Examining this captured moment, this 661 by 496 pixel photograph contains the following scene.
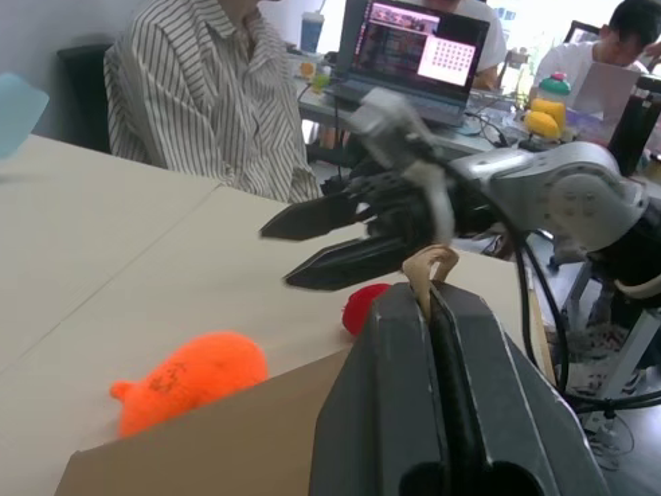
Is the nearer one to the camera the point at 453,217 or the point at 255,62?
the point at 453,217

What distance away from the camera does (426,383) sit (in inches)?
2.48

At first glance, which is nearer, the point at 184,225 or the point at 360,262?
the point at 360,262

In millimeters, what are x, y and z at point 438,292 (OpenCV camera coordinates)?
(18, 7, 86)

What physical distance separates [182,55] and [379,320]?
2.990 ft

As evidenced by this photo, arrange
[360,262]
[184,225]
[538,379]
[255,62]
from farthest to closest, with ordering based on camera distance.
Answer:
[255,62] → [184,225] → [360,262] → [538,379]

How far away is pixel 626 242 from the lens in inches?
13.51

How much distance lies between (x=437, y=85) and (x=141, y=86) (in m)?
0.622

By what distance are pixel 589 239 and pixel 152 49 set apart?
2.498 ft

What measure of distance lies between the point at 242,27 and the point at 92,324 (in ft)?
2.313

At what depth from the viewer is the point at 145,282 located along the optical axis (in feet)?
1.646

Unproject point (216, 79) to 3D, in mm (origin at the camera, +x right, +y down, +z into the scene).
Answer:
(-198, -294, 945)

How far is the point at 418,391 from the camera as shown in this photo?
2.43 inches

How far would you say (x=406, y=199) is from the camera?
32.9 cm

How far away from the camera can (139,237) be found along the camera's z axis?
1.882 feet

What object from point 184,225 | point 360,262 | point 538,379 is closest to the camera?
point 538,379

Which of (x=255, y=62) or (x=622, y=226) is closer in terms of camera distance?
(x=622, y=226)

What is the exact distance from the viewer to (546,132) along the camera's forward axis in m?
1.039

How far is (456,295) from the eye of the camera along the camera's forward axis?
85 mm

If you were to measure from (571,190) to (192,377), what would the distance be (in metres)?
0.270

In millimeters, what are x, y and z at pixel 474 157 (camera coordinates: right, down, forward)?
(100, -62, 364)

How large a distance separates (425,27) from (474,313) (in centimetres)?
117.1

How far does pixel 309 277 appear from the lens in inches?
12.95
